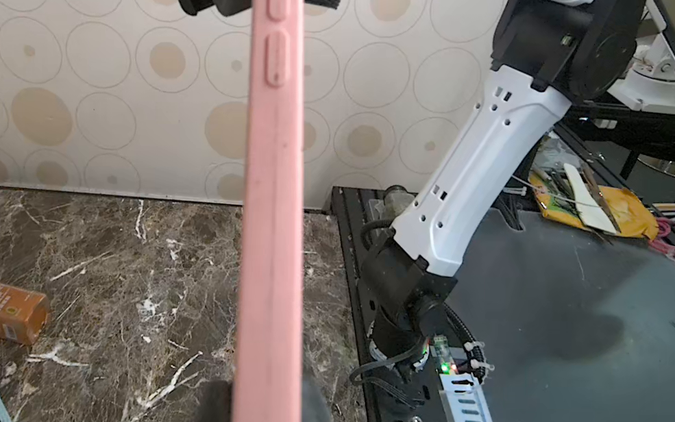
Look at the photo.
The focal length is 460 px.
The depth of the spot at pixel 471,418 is 554 mm.
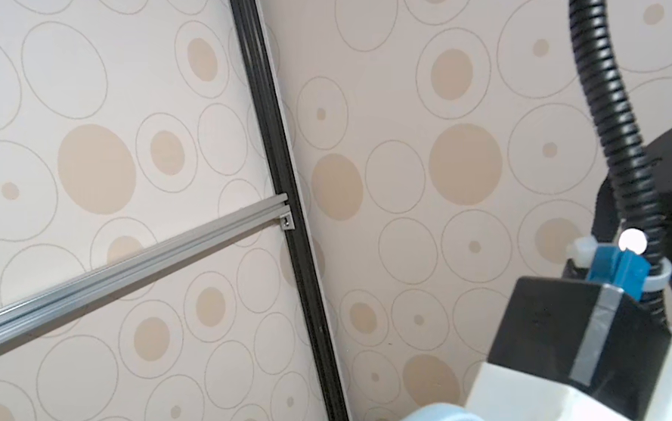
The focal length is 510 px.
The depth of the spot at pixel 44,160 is 612 mm.
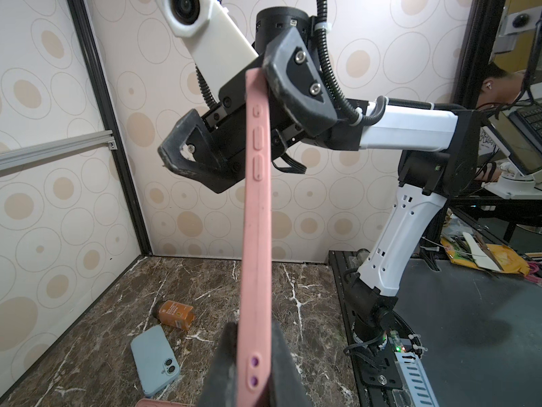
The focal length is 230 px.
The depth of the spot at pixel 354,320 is 565 mm.
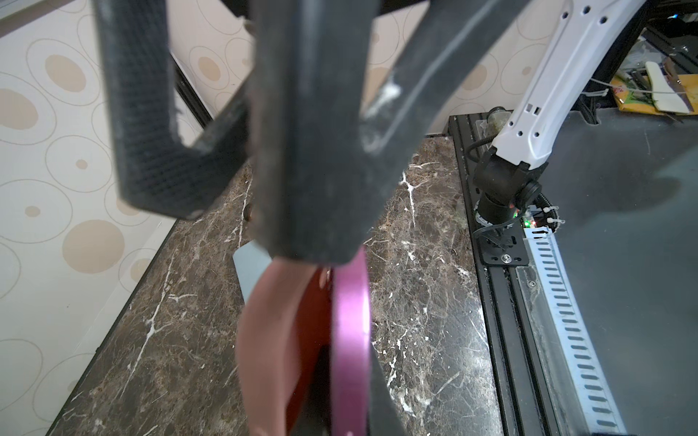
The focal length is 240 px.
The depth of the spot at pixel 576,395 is 310 mm.
